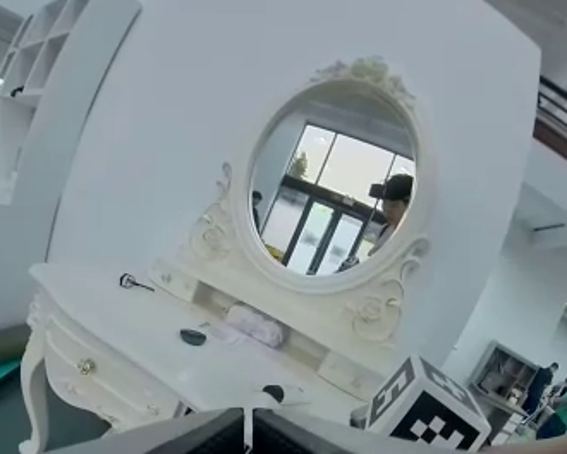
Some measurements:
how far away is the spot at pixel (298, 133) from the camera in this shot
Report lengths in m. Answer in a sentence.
From where the picture was taken, the spot at pixel (298, 133) is about 0.805 meters away.
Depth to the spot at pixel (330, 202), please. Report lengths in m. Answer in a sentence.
The z-distance from the camera to the spot at pixel (330, 202) is 0.777 meters.
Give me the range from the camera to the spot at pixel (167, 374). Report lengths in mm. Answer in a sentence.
Looking through the camera, the spot at pixel (167, 374) is about 334 millimeters away.
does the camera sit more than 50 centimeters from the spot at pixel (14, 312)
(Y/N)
Y
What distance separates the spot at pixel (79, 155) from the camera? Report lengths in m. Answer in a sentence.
In camera coordinates, the spot at pixel (79, 155) has a depth of 1.019 meters.
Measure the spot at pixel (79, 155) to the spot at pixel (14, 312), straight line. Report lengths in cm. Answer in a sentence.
Measured in 3D, the distance from the spot at pixel (79, 155) to the spot at pixel (14, 312) is 88.5 centimeters.
